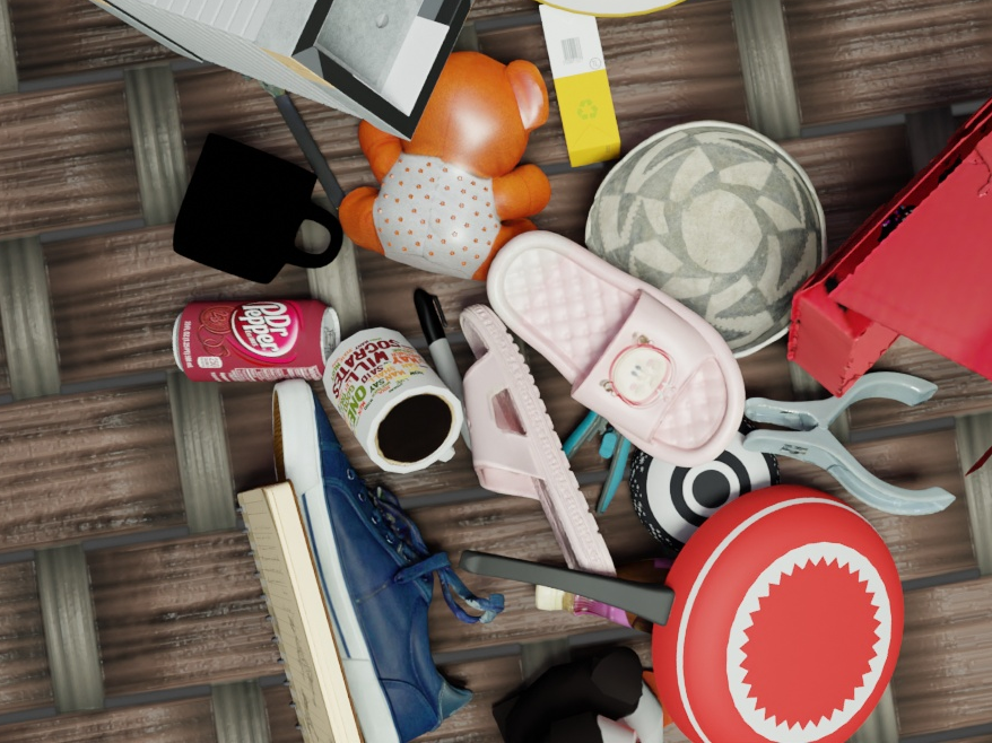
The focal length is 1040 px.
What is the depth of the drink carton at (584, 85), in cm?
81.7
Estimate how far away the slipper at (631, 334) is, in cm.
76.2
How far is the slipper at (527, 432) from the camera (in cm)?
77.5
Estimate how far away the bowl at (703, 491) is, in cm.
80.4
